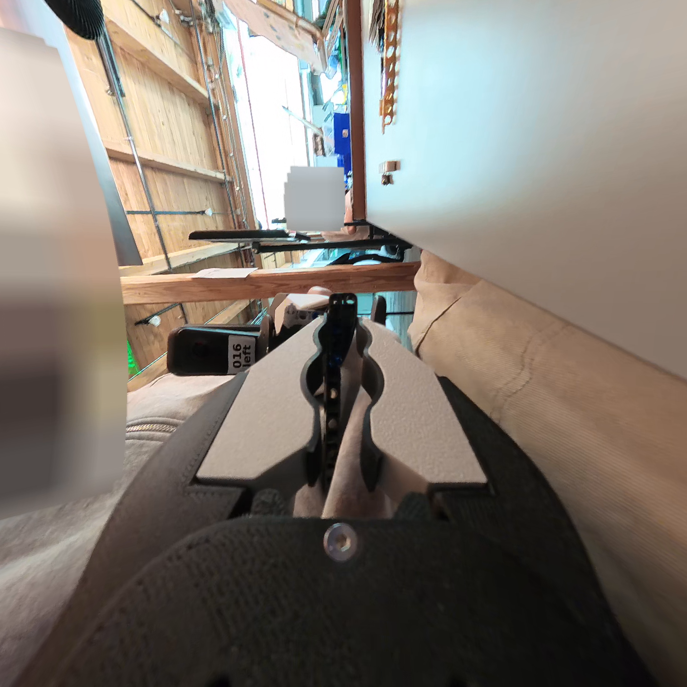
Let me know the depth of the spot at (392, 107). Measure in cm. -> 23.3 cm
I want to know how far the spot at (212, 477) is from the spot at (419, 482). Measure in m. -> 0.046 m
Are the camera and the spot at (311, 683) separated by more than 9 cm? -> No
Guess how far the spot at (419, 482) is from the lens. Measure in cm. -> 6.4 cm
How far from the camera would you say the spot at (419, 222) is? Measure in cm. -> 15.9 cm
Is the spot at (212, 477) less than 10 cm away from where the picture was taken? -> Yes
